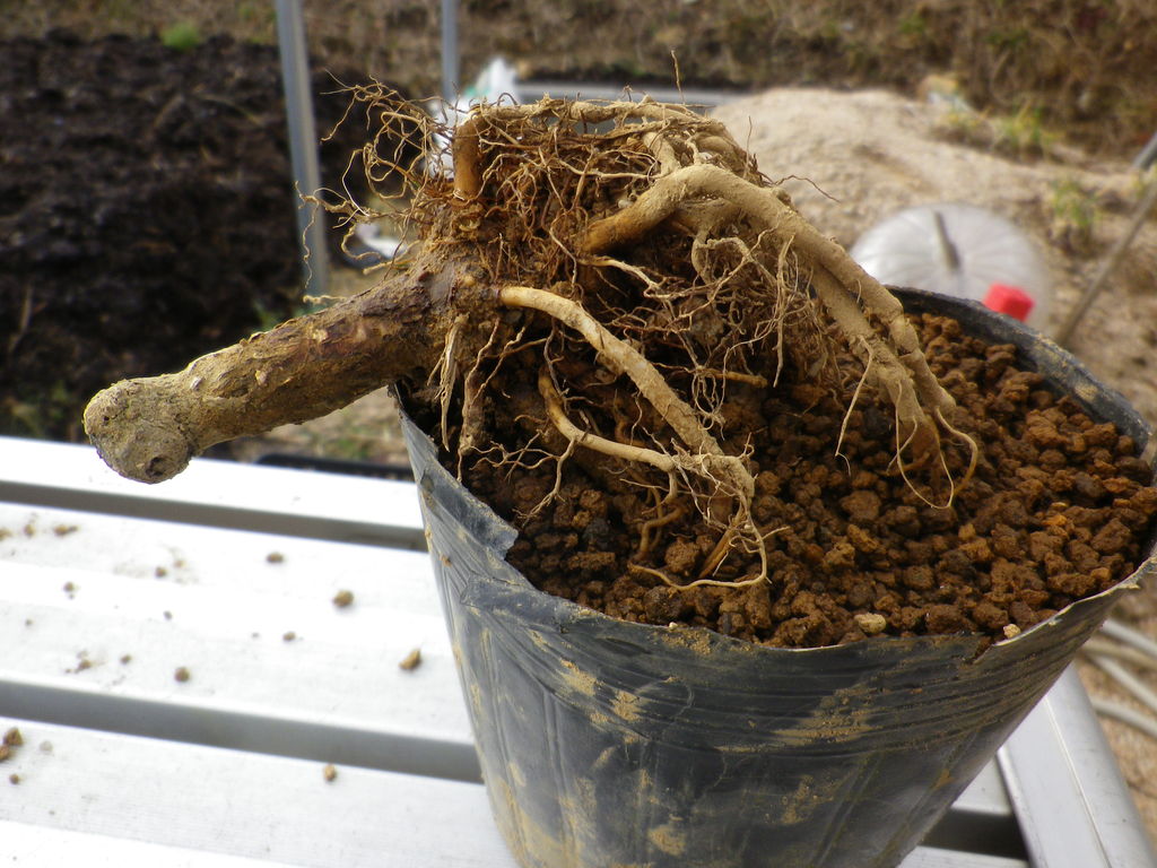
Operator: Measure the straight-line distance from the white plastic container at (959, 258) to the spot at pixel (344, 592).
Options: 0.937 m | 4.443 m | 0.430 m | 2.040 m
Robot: 0.430 m
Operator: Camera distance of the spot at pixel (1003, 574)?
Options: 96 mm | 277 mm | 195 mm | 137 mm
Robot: 277 mm
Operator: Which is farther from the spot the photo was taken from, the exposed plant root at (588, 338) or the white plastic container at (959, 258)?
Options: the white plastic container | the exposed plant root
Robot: the white plastic container
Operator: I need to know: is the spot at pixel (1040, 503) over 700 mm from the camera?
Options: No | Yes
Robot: No
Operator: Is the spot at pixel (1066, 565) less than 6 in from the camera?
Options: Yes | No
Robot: No
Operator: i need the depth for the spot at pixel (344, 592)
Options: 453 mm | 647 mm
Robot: 453 mm
